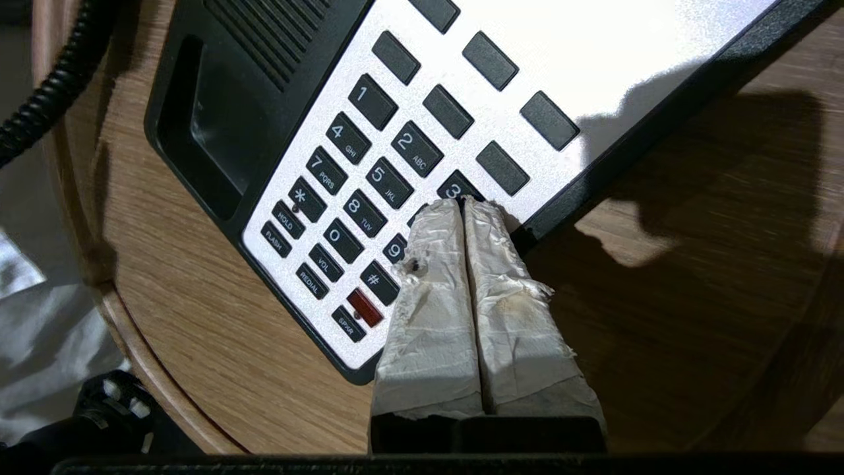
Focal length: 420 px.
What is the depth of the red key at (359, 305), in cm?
15.1
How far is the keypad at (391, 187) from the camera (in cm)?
12.5
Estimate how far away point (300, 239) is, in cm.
15.2
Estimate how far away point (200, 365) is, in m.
0.25
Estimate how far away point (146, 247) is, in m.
0.25
